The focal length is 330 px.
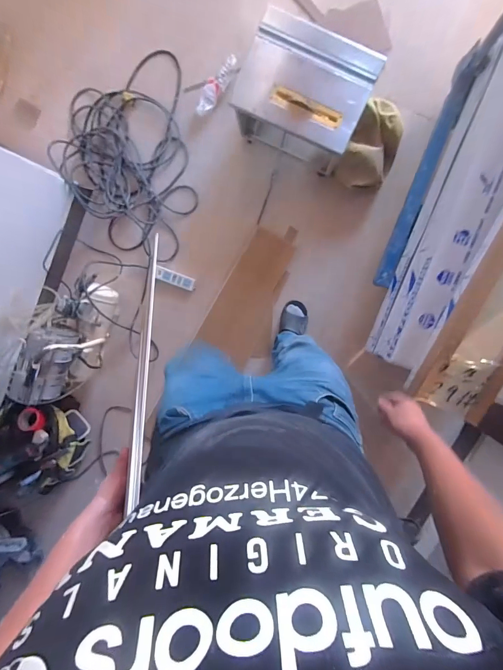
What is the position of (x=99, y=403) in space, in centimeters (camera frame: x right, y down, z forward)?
(-71.0, 32.0, 154.1)

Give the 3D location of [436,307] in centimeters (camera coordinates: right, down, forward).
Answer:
(51.8, -7.7, 92.2)

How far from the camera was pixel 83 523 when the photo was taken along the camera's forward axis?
1.670ft

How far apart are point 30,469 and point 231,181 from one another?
151.1 centimetres

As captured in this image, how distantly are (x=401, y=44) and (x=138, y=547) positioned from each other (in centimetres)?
185.2

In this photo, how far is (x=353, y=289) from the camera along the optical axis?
4.794ft

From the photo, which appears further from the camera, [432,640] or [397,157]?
[397,157]

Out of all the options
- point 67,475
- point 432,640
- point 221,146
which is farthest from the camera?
point 67,475

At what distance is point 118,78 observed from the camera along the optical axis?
4.435 feet

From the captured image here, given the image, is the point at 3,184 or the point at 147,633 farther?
the point at 3,184

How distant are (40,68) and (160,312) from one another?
3.603ft

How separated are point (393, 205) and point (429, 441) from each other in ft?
4.147

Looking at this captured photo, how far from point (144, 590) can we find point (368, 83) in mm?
1329

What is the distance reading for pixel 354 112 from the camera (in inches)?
40.48

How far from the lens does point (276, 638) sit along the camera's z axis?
0.569 ft

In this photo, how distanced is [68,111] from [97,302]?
32.70 inches

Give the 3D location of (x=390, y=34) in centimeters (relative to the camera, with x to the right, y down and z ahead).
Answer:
(55.1, -119.6, 130.7)

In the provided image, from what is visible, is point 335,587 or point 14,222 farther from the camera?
point 14,222

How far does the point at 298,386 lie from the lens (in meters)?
0.641

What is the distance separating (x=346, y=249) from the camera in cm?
151.4

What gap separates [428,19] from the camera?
124.8 cm

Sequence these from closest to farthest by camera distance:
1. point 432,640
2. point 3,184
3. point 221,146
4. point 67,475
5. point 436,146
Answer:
point 432,640, point 3,184, point 436,146, point 221,146, point 67,475

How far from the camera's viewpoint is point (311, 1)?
1.286m
